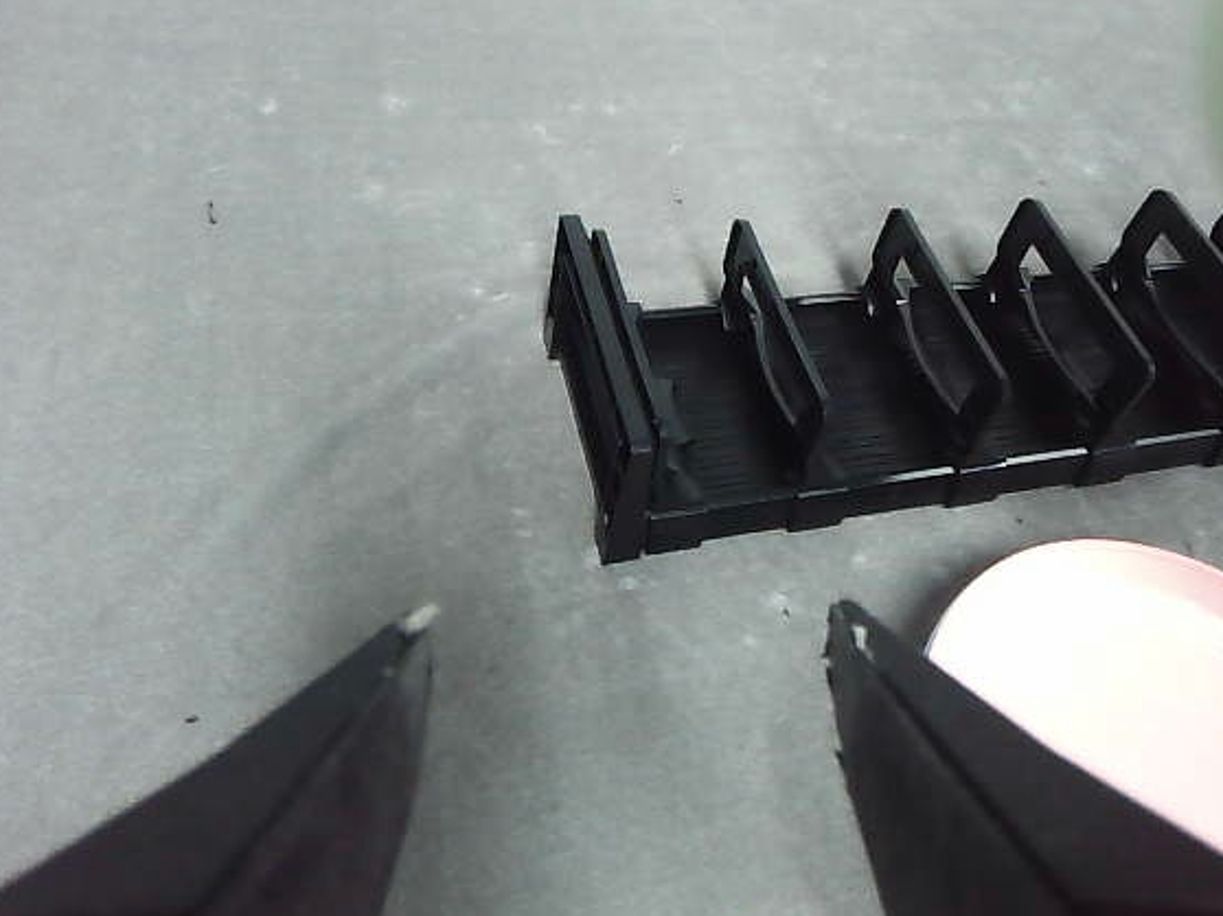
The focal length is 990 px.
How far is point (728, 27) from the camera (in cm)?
65.1
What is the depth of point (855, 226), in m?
0.547
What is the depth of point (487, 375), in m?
0.446
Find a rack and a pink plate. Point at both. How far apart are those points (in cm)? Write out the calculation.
Rack: pixel (904, 386), depth ≈ 45.6 cm
Pink plate: pixel (1156, 691), depth ≈ 39.6 cm
Difference in the image plane ≈ 14.7 cm
Depth difference = 45.6 - 39.6 = 6.0 cm
Total distance = sqrt(difference in the image plane^2 + depth difference^2) = sqrt(14.7^2 + 6.0^2) = 15.9 cm
